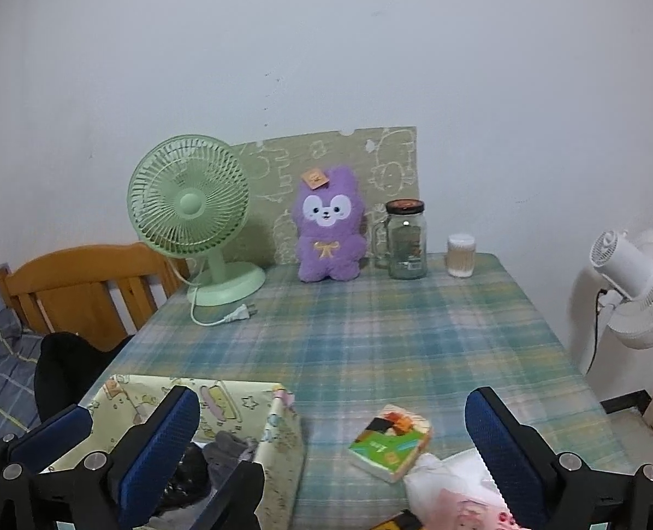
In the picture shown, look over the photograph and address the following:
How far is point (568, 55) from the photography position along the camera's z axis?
491mm

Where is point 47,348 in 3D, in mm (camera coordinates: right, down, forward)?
(-756, 201, 654)

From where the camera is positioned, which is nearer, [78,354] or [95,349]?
[78,354]

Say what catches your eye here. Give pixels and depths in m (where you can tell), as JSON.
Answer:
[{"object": "pink-white packet", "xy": [471, 507], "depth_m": 0.192}, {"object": "yellow cartoon-print box", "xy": [280, 445], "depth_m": 0.225}, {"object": "purple plush", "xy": [331, 226], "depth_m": 0.618}, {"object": "white fan", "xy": [645, 286]}]

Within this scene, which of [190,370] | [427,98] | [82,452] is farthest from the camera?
[427,98]

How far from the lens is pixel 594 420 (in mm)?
252

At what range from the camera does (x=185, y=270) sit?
778 mm

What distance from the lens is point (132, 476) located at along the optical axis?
0.059 m

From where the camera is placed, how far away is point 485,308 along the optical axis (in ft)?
1.623

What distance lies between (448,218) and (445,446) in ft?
1.676

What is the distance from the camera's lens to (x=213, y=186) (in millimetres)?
517

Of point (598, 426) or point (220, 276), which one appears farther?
point (220, 276)

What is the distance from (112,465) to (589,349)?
0.903 m

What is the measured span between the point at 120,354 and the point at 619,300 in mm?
1008

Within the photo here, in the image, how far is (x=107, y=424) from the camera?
25.4 centimetres

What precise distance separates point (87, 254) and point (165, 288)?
276 mm

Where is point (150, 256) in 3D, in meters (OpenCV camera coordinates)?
(-0.430, -0.028, 0.745)

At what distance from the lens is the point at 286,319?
53.9 cm
